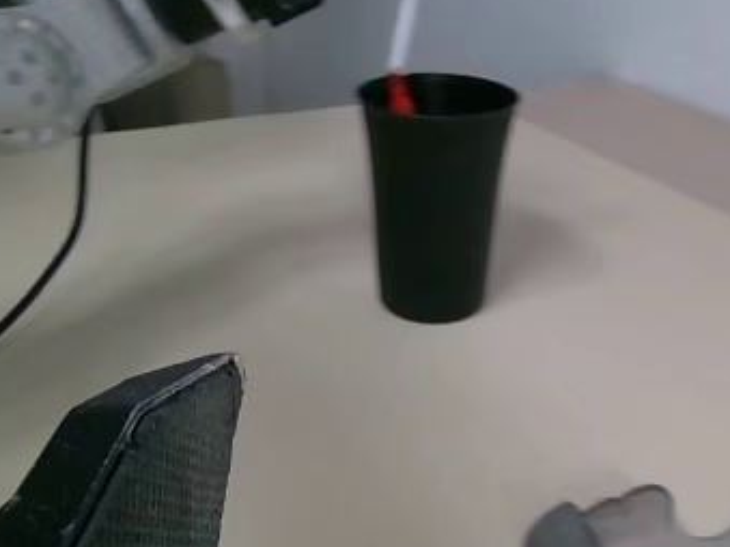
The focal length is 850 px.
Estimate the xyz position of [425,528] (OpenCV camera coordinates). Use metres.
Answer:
(0.023, 0.096, 0.314)

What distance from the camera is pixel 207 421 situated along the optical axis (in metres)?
0.091

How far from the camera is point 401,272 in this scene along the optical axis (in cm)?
44.3

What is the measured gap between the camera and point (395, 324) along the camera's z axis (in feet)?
1.498

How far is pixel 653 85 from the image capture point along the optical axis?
802 mm

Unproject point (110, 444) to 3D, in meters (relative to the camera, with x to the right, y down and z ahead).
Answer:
(-0.021, 0.014, 0.071)

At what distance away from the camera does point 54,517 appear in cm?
6.4

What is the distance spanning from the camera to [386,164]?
0.416 metres

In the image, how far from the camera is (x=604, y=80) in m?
0.852

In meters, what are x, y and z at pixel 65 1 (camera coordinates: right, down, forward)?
(-0.126, -0.115, 0.383)

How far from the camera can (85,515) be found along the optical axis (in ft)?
0.212

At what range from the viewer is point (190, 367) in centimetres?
9.4

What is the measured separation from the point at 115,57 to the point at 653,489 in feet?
0.962
